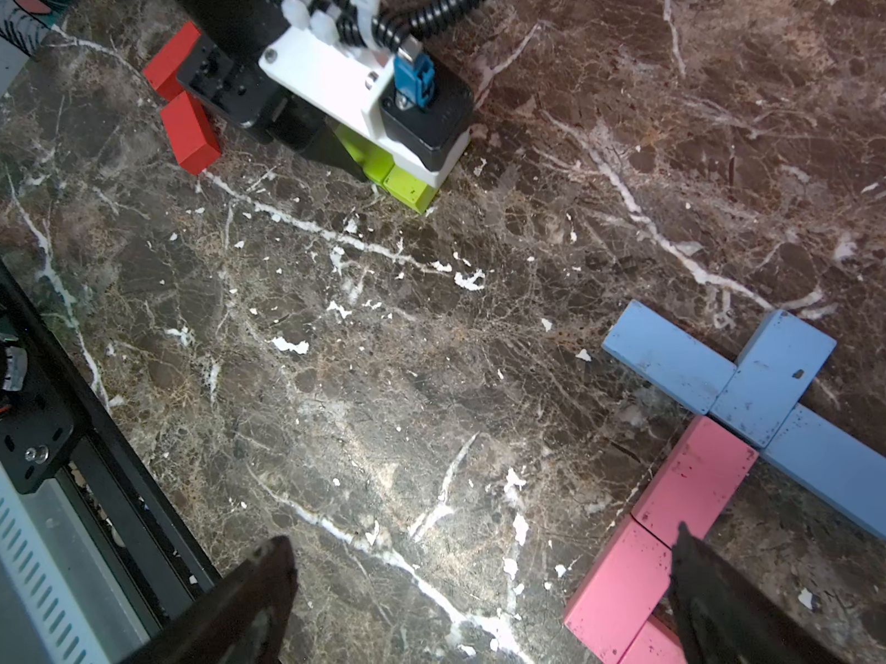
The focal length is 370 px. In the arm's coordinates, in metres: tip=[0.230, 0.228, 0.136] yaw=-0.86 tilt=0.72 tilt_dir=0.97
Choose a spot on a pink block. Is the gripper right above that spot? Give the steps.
Pink block: pixel (615, 600)
Where the gripper would land: (528, 487)
Offset right in the picture ≈ 0.043 m
Offset up in the picture ≈ -0.046 m
Picture right, in the arm's axes = (cos(yaw), sin(yaw)) = (cos(-0.86), sin(-0.86)) = (0.652, -0.758)
Picture up, in the arm's axes = (-sin(yaw), cos(yaw)) = (0.758, 0.652)
Move = offset right · picture right + offset up · picture up = 0.043 · (0.652, -0.758) + (-0.046) · (0.758, 0.652) = (-0.007, -0.063) m
New position = tip + move = (0.230, 0.228) + (-0.007, -0.063) = (0.223, 0.165) m
Length of the move = √((-0.007)² + (-0.063)²) = 0.063 m
Lined up (within 0.02 m)? 0.063 ≥ 0.02, so no
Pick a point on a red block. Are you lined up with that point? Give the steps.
Red block: pixel (187, 125)
Where the gripper would land: (528, 487)
Offset right in the picture ≈ -0.272 m
Offset up in the picture ≈ 0.256 m
Picture right, in the arm's axes = (cos(yaw), sin(yaw)) = (cos(-0.86), sin(-0.86)) = (0.652, -0.758)
Picture up, in the arm's axes = (-sin(yaw), cos(yaw)) = (0.758, 0.652)
Move = offset right · picture right + offset up · picture up = -0.272 · (0.652, -0.758) + 0.256 · (0.758, 0.652) = (0.017, 0.373) m
New position = tip + move = (0.230, 0.228) + (0.017, 0.373) = (0.247, 0.601) m
Length of the move = √(0.017² + 0.373²) = 0.373 m
Lined up (within 0.02 m)? 0.373 ≥ 0.02, so no
